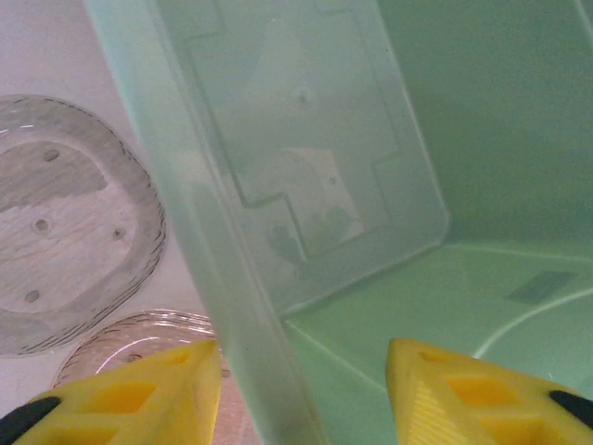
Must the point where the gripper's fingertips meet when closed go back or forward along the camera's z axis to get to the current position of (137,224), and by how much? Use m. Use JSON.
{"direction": "forward", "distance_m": 0.156}

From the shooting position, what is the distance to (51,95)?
23.7cm

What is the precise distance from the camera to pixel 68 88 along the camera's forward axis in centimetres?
24.0

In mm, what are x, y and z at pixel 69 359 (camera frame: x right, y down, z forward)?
(-146, 88, 231)

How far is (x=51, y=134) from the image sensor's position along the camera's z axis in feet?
0.773

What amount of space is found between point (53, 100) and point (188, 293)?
156 mm

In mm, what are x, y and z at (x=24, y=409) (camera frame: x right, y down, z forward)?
(-46, 32, 61)

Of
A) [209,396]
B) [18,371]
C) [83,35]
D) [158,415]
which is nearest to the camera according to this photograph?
[158,415]

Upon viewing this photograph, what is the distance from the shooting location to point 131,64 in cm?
7.8

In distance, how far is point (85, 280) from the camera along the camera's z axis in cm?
23.7

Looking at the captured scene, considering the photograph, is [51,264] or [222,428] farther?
[222,428]

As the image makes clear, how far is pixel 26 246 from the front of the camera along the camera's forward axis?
0.228 metres

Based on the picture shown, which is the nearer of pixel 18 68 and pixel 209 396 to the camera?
pixel 209 396

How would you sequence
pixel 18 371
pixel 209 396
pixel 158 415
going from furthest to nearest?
pixel 18 371 → pixel 209 396 → pixel 158 415

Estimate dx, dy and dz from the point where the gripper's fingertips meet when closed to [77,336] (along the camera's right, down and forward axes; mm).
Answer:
(-144, 40, 140)

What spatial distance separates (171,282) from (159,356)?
183mm

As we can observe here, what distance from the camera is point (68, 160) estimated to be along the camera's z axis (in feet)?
0.781

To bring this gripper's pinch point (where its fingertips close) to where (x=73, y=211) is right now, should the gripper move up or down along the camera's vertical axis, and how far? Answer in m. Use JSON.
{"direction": "up", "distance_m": 0.041}

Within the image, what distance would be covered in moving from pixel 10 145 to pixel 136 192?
79 mm

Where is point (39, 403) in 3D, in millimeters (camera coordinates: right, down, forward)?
(-45, 31, 62)

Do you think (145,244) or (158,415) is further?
(145,244)

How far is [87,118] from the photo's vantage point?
0.243 metres

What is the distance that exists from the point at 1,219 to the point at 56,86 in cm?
9.2

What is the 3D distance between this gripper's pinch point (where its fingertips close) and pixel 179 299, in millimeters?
183

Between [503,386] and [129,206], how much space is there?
0.241m

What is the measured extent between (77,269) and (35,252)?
0.026m

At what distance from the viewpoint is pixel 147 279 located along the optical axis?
9.82 inches
